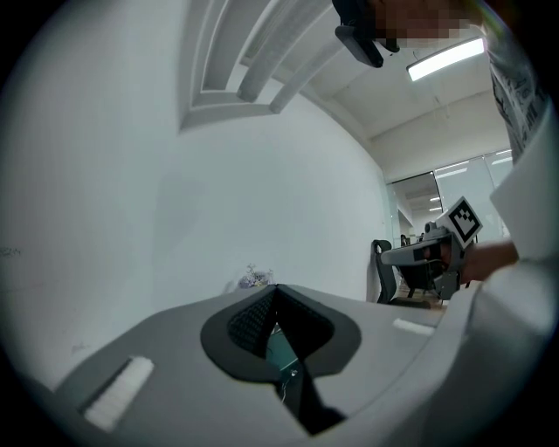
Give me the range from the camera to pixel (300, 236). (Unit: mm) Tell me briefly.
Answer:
Pixel (300, 236) lies at roughly 735mm from the camera.
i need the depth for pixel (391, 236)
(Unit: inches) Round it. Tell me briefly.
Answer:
The camera sees pixel (391, 236) at a depth of 74in.
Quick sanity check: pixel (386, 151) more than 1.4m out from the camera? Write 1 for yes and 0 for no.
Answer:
1
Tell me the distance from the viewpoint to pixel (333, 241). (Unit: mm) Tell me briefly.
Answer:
From the lens, pixel (333, 241) is about 898mm away.
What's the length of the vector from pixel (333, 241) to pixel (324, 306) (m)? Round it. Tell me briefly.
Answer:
The actual distance between pixel (333, 241) and pixel (324, 306) is close to 0.92m.
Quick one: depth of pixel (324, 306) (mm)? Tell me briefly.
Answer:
The camera sees pixel (324, 306) at a depth of 64mm.
